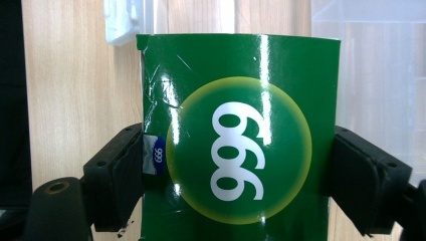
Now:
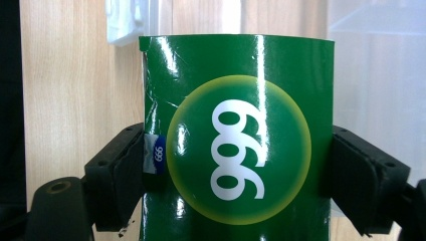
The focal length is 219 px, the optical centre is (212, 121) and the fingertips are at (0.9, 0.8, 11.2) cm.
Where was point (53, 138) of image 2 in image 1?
[57, 137]
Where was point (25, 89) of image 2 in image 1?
[29, 91]
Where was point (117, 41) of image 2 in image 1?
[115, 41]
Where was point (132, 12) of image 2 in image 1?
[128, 12]
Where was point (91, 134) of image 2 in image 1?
[94, 132]
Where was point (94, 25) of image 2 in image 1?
[94, 28]
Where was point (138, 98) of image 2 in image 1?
[137, 97]
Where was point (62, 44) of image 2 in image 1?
[64, 47]
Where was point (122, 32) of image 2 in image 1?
[119, 32]
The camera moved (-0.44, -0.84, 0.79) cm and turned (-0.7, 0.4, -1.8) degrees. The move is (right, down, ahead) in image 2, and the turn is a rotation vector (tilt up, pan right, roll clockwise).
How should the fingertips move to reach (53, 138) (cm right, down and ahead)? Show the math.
Match in image 1: (57, 137)
Lens distortion: small
With the camera's turn undone = (57, 137) rotated by (0.7, -0.4, 1.8) degrees = (54, 129)
Parallax in y = 129 - 138 = -9 px, too small to triangulate
Depth by eye ≈ 22.9 cm
Right of the camera ≈ -16.8 cm
Down from the camera ≈ 1.8 cm
From the fingertips = (right, down, depth) - fingertips = (-16.8, 1.8, 22.9) - (0.9, 0.8, 11.2) = (-17.7, 1.0, 11.7) cm
Is that point where the fingertips would close? no
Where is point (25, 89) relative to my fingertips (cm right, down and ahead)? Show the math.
Match in image 1: (29, 91)
Lens distortion: small
With the camera's turn undone = (29, 91) rotated by (0.7, -0.4, 1.8) degrees = (27, 82)
Parallax in y = 82 - 89 = -7 px, too small to triangulate
Depth by eye ≈ 22.5 cm
Right of the camera ≈ -19.4 cm
Down from the camera ≈ -3.3 cm
From the fingertips = (right, down, depth) - fingertips = (-19.4, -3.3, 22.5) - (0.9, 0.8, 11.2) = (-20.3, -4.1, 11.3) cm
Is that point where the fingertips would close? no
